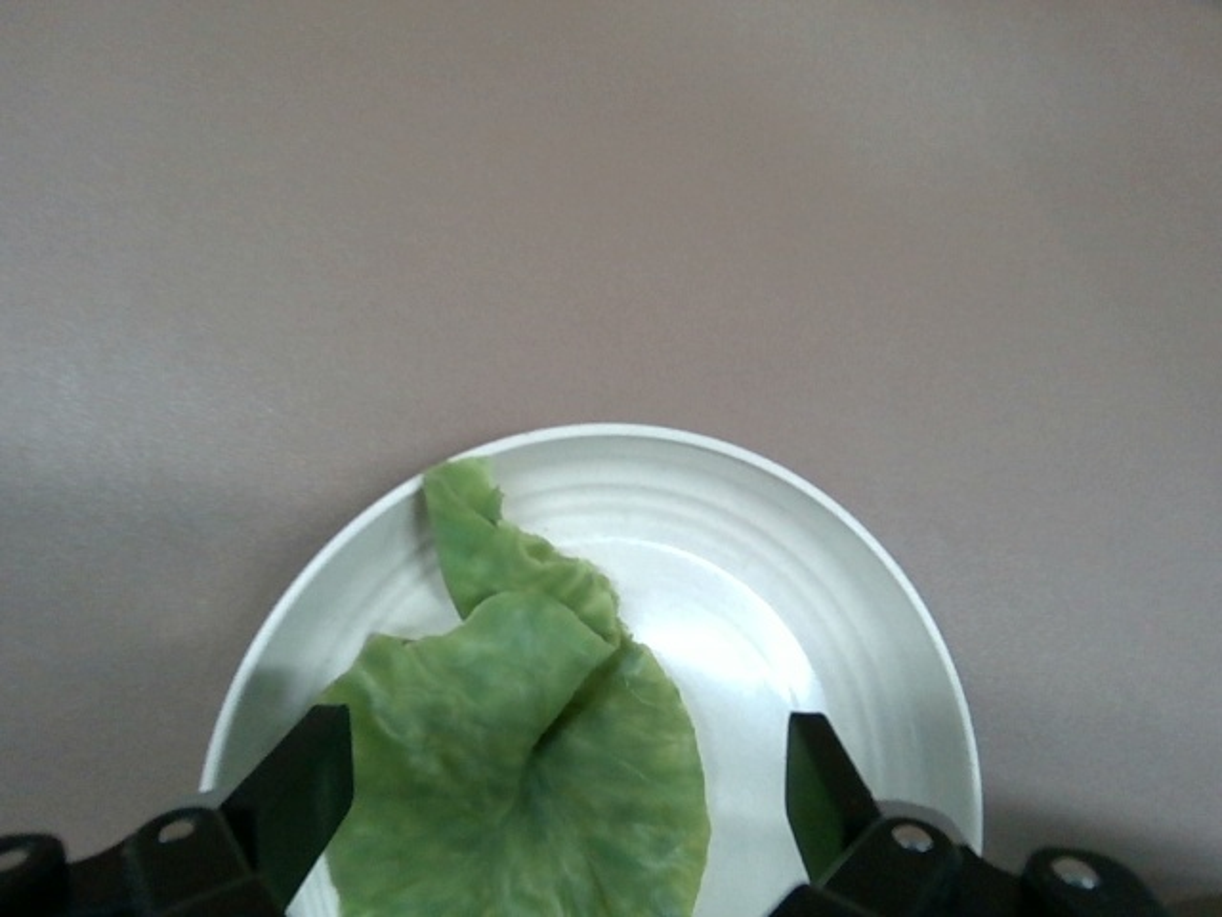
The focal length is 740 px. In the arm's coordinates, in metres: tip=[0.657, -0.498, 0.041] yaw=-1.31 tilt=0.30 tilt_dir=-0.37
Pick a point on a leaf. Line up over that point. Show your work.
Leaf: at (526, 765)
Where the gripper would land: (559, 723)
Gap right in the picture ~ -0.009 m
Gap up in the picture ~ -0.010 m
Picture right, in the arm's axes = (cos(yaw), sin(yaw)) = (cos(-1.31), sin(-1.31)) = (0.258, -0.966)
Picture up, in the arm's axes = (-sin(yaw), cos(yaw)) = (0.966, 0.258)
Move = gap right * picture right + gap up * picture up = -0.009 * (0.258, -0.966) + (-0.010) * (0.966, 0.258) = (-0.012, 0.006) m
Target = tip + move = (0.657, -0.498) + (-0.012, 0.006) = (0.645, -0.492) m
Distance to move = sqrt((-0.012)**2 + 0.006**2) = 0.013 m
Lined up to begin with (within 0.02 m)? 0.013 < 0.02, so yes
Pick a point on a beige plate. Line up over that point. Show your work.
Beige plate: at (841, 593)
Where the gripper would land: (559, 723)
Gap right in the picture ~ 0.080 m
Gap up in the picture ~ 0.032 m
Picture right, in the arm's axes = (cos(yaw), sin(yaw)) = (cos(-1.31), sin(-1.31)) = (0.258, -0.966)
Picture up, in the arm's axes = (-sin(yaw), cos(yaw)) = (0.966, 0.258)
Move = gap right * picture right + gap up * picture up = 0.080 * (0.258, -0.966) + 0.032 * (0.966, 0.258) = (0.052, -0.069) m
Target = tip + move = (0.657, -0.498) + (0.052, -0.069) = (0.709, -0.567) m
Distance to move = sqrt(0.052**2 + (-0.069)**2) = 0.086 m
Lined up to begin with (within 0.02 m)? 0.086 >= 0.02, so no
